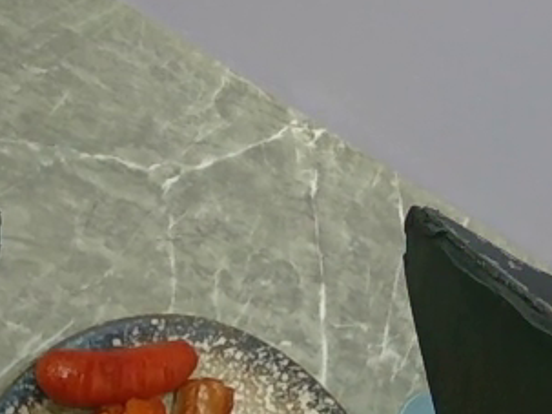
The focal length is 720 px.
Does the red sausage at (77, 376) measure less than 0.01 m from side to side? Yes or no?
No
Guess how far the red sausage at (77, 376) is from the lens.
Roughly 0.35 m
